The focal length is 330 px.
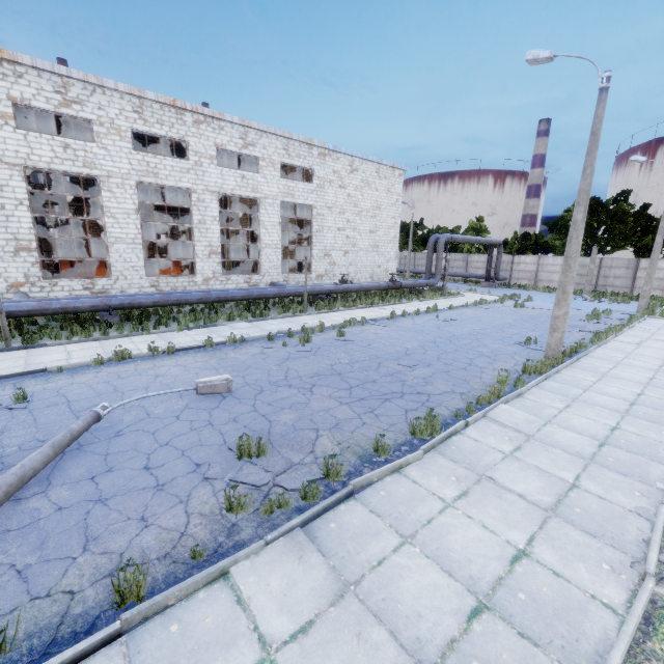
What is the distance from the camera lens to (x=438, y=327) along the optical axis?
1672cm

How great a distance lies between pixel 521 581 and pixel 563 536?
43.8 inches

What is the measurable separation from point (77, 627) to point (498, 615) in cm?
416

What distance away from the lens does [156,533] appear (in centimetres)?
425

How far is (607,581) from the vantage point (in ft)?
12.5

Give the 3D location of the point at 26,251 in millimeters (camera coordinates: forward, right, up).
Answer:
(15672, -14423, 3796)

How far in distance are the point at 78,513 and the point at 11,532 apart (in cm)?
68

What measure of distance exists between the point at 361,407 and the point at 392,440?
1.48m

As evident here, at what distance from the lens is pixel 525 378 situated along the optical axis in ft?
33.1

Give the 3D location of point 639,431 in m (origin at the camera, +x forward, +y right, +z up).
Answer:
(7.16, 6.63, -2.14)

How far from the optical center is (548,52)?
1080 cm

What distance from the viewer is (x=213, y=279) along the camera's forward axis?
70.7 feet

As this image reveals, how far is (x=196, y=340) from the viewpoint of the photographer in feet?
42.8

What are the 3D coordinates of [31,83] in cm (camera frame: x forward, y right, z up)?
(1470, -1330, 1100)

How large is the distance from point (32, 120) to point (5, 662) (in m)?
31.1

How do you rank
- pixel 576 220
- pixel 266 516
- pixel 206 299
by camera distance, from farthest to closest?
pixel 206 299
pixel 576 220
pixel 266 516

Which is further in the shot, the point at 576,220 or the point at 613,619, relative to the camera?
the point at 576,220

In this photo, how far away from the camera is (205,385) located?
8.16 m

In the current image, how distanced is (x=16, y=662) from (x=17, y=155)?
1969 cm

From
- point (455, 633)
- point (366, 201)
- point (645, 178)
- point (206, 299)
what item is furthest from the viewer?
point (645, 178)

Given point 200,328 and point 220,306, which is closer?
point 200,328

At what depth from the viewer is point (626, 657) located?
308cm
